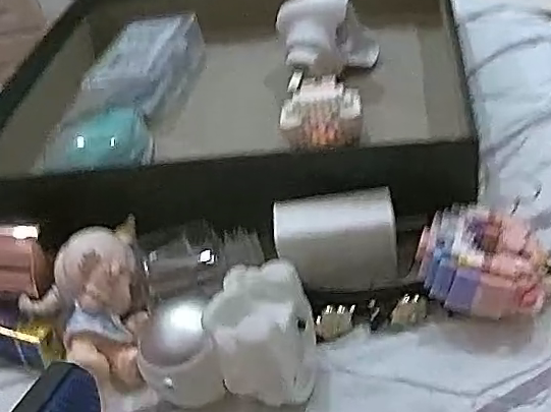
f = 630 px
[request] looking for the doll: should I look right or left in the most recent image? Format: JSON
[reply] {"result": "left"}
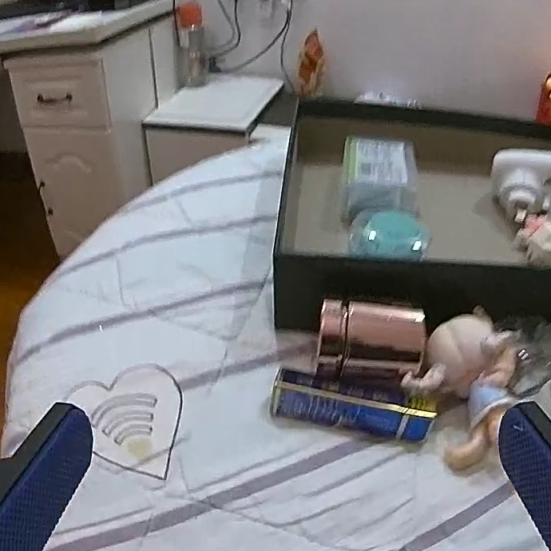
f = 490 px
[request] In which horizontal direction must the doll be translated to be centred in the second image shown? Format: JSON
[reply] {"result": "left"}
